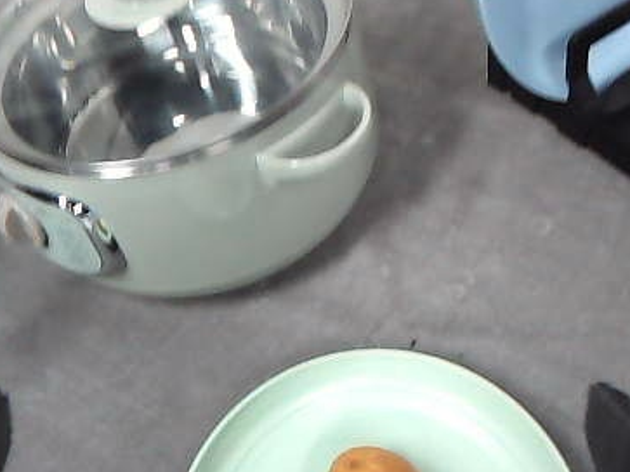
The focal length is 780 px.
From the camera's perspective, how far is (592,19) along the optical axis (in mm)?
500

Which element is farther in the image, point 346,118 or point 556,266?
point 556,266

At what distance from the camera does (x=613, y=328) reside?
451 millimetres

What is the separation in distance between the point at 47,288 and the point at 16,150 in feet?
0.437

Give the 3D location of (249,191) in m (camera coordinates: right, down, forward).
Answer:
(-0.036, -0.024, 0.420)

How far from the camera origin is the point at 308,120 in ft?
1.383

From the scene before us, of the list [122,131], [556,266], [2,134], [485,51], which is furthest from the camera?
[485,51]

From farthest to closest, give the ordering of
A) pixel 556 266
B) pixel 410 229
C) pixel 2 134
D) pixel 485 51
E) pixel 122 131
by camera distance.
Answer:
1. pixel 485 51
2. pixel 122 131
3. pixel 410 229
4. pixel 556 266
5. pixel 2 134

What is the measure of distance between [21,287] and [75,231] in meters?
0.131

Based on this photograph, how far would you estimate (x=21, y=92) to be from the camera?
49.7cm

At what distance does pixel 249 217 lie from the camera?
43.4 cm

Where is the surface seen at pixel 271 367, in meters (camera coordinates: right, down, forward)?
(-0.026, 0.078, 0.470)

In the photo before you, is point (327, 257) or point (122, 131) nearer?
point (327, 257)

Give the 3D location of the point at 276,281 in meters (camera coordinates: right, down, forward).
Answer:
(-0.025, 0.030, 0.507)

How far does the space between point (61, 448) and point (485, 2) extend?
368mm

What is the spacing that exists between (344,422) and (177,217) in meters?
0.144

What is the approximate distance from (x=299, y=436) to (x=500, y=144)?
0.252 m

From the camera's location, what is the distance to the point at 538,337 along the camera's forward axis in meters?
0.455

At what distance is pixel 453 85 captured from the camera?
593mm

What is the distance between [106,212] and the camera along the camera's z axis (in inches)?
16.45

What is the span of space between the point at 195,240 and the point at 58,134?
151 millimetres

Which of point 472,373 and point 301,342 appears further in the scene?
point 301,342

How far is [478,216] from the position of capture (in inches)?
20.26
